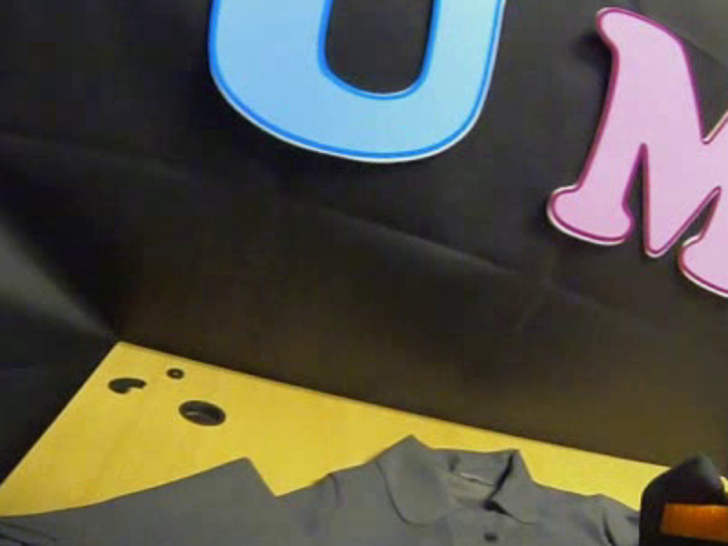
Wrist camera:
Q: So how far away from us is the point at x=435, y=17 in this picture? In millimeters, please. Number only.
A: 554
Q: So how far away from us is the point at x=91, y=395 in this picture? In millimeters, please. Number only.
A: 589
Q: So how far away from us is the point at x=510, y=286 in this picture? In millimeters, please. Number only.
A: 693
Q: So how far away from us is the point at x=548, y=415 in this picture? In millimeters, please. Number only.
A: 798
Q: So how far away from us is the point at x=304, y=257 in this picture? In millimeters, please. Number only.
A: 664
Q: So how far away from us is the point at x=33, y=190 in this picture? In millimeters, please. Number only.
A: 588
